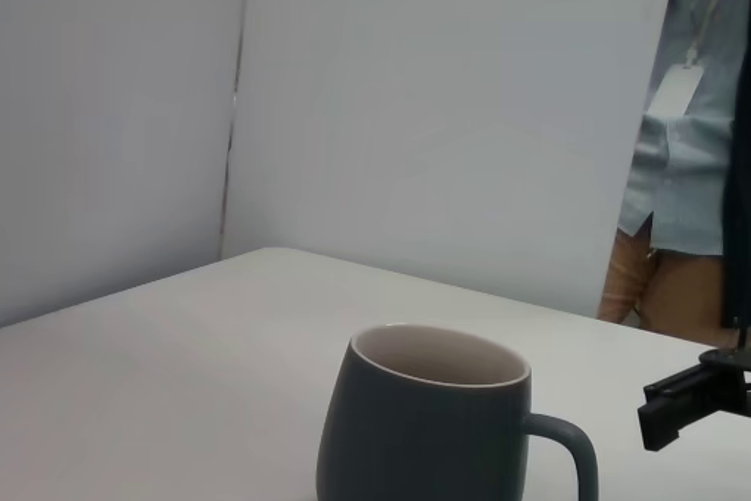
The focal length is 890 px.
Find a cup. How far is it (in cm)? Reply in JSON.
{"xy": [429, 420], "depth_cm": 36.7}
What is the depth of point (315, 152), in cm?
91.4
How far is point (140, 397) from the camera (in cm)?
52.4
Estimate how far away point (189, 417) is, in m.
0.507
